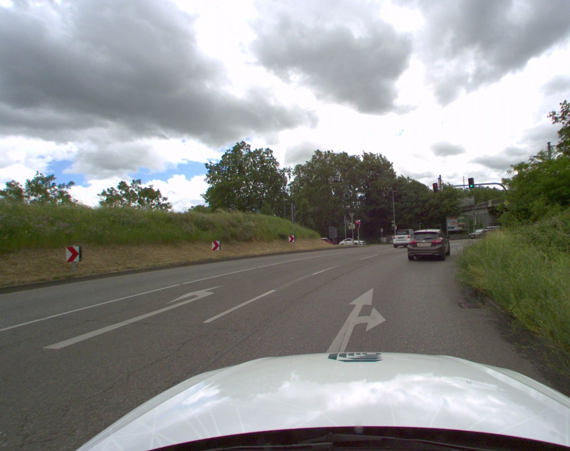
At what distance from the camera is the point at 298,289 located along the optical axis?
8.51m

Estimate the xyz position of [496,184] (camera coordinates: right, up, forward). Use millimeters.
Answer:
(20228, 3936, 27606)

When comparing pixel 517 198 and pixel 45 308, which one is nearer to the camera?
pixel 45 308

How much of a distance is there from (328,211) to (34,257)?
52628mm

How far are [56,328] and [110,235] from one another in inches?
478

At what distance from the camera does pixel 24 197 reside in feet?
109

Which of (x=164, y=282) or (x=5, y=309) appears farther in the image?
(x=164, y=282)

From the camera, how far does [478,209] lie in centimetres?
5378

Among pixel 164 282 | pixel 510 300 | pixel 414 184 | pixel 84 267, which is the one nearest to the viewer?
pixel 510 300

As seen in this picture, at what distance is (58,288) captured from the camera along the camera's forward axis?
34.5ft

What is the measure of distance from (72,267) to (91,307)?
7636 millimetres

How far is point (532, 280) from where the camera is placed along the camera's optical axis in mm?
4244

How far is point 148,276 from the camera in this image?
12.4 metres

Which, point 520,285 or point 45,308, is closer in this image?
point 520,285

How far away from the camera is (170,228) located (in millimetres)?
21076

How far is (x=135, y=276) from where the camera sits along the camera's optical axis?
12.8m

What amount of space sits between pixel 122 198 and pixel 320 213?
36.8 meters

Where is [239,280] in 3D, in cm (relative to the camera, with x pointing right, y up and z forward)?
(-130, -169, 1050)

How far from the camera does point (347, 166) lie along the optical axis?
63.4 meters

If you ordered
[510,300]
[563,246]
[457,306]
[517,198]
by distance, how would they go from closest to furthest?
[510,300] → [457,306] → [563,246] → [517,198]

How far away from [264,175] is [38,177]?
1111 inches

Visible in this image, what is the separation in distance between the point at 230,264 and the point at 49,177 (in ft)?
94.8

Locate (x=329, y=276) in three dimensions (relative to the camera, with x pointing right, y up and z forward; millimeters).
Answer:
(1581, -1691, 10879)
